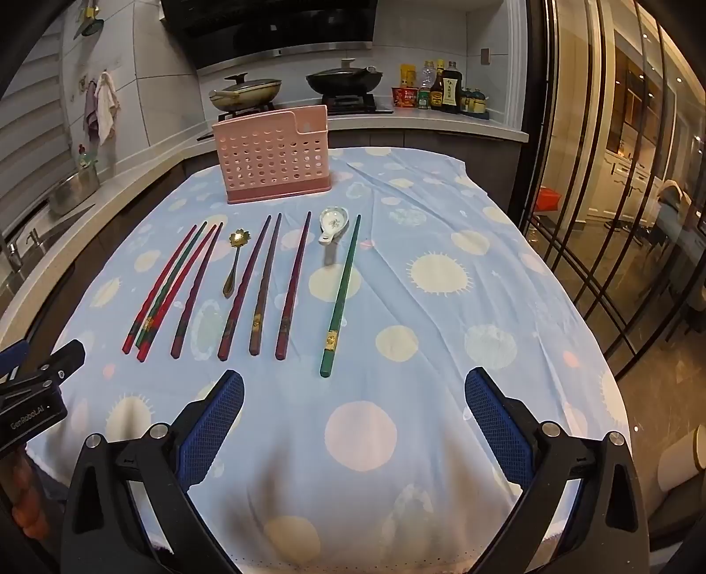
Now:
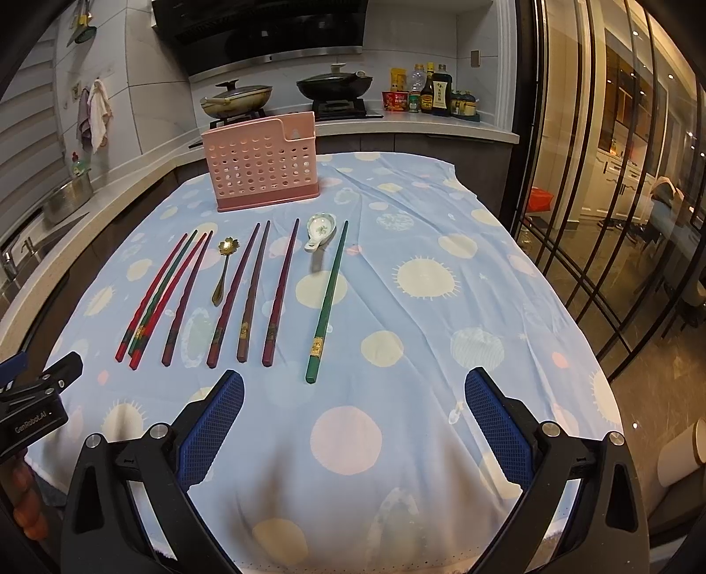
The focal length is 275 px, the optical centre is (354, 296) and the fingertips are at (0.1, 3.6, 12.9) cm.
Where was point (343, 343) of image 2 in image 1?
[357, 337]
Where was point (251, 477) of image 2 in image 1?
[262, 473]
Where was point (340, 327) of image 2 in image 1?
[354, 321]
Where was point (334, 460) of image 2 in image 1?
[348, 456]
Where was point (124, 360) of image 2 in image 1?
[131, 352]
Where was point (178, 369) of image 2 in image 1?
[188, 362]
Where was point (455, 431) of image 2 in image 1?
[469, 428]
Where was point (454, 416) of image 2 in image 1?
[468, 413]
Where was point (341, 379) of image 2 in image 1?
[356, 374]
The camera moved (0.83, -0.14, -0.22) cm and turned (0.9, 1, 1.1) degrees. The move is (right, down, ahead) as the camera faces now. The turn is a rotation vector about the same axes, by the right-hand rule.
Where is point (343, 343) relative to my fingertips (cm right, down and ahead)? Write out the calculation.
Same point in image 1: (357, 337)
Lens distortion: small
With the camera's turn undone = (357, 337) rotated by (-0.9, -1, -1.1) degrees = (353, 341)
Disparity in x = 353 - 343 = 10 px
Pixels from centre = 353 - 354 = -1 px
Depth = (focal length · move right - pixels from centre · move ahead) / disparity = (275 · 0.83 - (-1) · (-0.22)) / 10 = (228.25 - 0.22) / 10 = 228.03 / 10 = 22.8 cm
Right of the camera = (x - centre x) · depth / focal length = (343 - 354) · 22.8 / 275 = -0.9 cm
Down from the camera = (y - centre y) · depth / focal length = (343 - 296) · 22.8 / 275 = 3.9 cm
Offset = (right, down, depth) - fingertips = (-0.9, 3.9, 22.8) - (0.1, 3.6, 12.9) = (-1.0, 0.3, 9.9) cm
If I closed now, would that point be between the fingertips? no
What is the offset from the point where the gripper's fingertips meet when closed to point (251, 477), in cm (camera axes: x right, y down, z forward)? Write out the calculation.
Same point in image 1: (262, 473)
Lens distortion: too large to triangulate
Estimated depth ≈ 13.9 cm
Right of the camera ≈ -6.7 cm
Down from the camera ≈ 11.6 cm
Offset = (right, down, depth) - fingertips = (-6.7, 11.6, 13.9) - (0.1, 3.6, 12.9) = (-6.8, 8.0, 1.0) cm
If I closed now, would that point be between the fingertips? no
